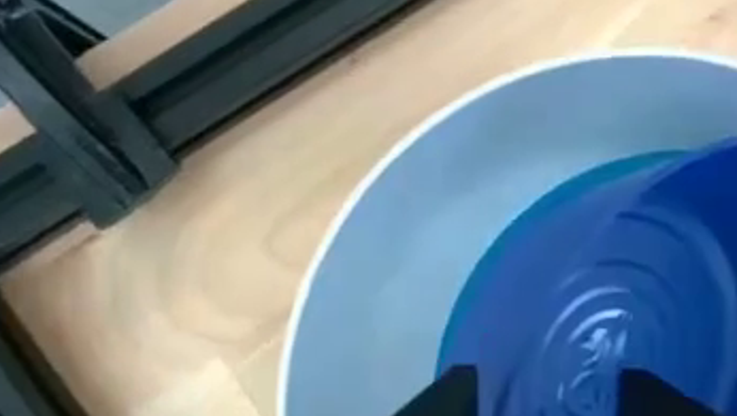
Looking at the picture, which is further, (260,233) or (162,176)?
(260,233)

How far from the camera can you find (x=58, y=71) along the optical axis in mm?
184

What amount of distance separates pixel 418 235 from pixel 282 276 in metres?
0.04

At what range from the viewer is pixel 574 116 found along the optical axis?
177mm

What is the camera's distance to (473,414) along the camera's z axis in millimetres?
88

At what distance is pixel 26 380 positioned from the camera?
0.19 meters

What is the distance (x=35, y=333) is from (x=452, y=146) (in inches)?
5.13

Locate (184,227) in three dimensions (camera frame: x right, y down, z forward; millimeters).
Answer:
(-51, 6, 208)

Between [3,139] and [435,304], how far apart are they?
5.00 inches

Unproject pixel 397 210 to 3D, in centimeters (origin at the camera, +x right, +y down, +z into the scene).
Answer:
(0.8, 0.1, 17.8)

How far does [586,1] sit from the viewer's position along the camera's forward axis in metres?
0.20

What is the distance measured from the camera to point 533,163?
189mm

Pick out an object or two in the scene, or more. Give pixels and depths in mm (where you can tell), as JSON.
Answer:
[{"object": "dark blue bowl", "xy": [729, 312]}, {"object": "teal bowl", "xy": [473, 321]}, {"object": "white bowl", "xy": [344, 280], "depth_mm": 171}]

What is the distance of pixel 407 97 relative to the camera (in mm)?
205

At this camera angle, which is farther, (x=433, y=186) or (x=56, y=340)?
(x=56, y=340)

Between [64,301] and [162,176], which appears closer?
[162,176]

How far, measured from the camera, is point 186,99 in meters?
0.19

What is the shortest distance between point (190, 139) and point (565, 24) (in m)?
0.11
